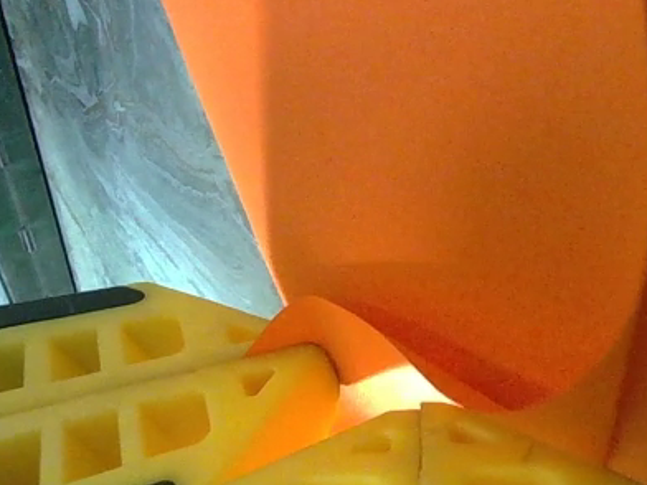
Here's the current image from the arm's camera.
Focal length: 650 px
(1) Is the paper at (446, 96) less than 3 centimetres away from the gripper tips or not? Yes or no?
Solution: No
